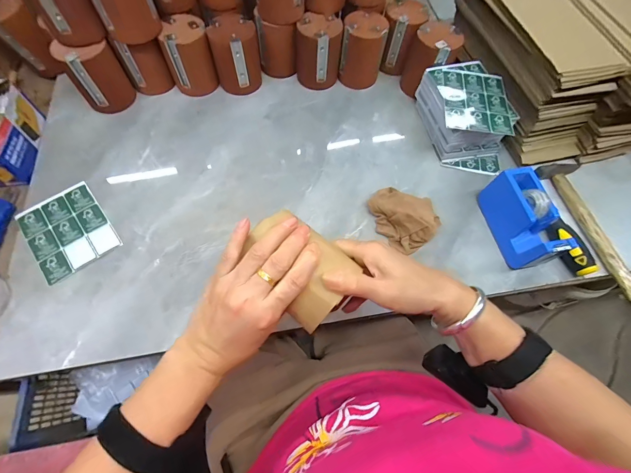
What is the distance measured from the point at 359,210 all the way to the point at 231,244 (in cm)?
25.2

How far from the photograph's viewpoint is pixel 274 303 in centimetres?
26.8

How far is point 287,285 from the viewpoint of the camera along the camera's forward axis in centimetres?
26.9

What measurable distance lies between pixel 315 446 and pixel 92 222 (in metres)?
0.427

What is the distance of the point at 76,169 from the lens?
1.589 feet

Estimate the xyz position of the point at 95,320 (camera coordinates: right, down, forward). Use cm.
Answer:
(-28.5, 10.8, 39.4)

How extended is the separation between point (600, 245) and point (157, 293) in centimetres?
63.7

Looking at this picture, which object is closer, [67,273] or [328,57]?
[67,273]

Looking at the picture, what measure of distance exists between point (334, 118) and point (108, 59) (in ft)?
1.235

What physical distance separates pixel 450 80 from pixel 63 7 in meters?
0.580

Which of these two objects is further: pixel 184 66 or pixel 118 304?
pixel 184 66

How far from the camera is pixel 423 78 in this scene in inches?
20.77

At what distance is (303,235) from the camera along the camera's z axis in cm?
29.5

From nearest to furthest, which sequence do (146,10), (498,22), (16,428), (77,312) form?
(77,312) → (146,10) → (498,22) → (16,428)

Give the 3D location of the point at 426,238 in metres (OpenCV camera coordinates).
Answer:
(0.159, 0.003, 0.434)

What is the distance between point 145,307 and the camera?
0.401m

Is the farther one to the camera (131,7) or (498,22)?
(498,22)

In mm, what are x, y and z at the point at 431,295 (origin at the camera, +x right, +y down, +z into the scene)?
(109, 55, 286)

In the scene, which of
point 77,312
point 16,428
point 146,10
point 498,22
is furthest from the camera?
point 16,428

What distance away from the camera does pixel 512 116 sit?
474mm

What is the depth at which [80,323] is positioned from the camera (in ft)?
1.283

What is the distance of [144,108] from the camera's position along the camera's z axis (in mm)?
546

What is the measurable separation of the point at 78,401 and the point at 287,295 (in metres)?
0.953
